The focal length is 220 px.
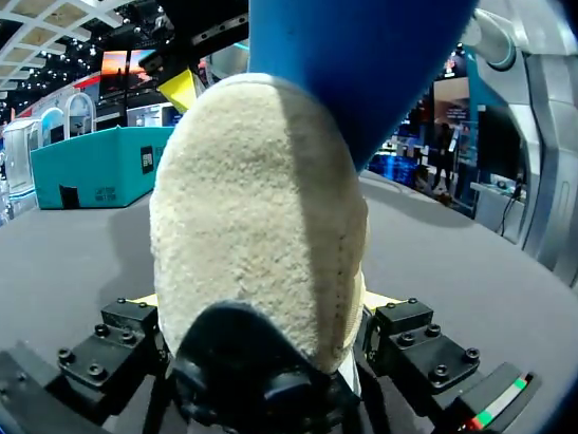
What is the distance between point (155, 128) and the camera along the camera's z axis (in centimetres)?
40.7

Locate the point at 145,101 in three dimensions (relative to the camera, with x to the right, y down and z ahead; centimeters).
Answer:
(-335.6, -270.8, 395.1)

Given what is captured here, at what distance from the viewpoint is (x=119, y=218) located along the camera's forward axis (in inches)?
10.63

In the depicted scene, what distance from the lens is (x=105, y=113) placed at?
365.9 centimetres

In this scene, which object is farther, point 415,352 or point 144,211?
point 144,211

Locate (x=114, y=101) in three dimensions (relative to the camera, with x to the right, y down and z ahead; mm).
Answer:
(-4197, -2784, 3641)

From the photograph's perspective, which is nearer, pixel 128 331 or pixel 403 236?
pixel 128 331

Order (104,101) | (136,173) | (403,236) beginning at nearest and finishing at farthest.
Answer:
(403,236), (136,173), (104,101)

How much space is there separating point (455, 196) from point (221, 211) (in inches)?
123.84

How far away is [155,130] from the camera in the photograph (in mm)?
407

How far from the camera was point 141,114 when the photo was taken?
403.1 centimetres

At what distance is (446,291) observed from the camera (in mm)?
147

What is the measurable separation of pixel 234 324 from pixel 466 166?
2919mm

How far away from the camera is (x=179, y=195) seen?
0.05 metres

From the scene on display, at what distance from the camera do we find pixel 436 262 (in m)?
0.19

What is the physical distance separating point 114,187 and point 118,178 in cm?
1.8

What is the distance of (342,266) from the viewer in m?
0.05

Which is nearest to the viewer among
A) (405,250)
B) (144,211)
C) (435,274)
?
(435,274)

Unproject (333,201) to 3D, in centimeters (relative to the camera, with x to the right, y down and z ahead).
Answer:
(1.1, -0.4, 5.3)

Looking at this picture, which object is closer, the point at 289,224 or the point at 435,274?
the point at 289,224

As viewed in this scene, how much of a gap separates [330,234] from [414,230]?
0.869 ft

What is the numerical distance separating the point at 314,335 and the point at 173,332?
37 mm

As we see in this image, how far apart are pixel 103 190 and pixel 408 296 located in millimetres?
456
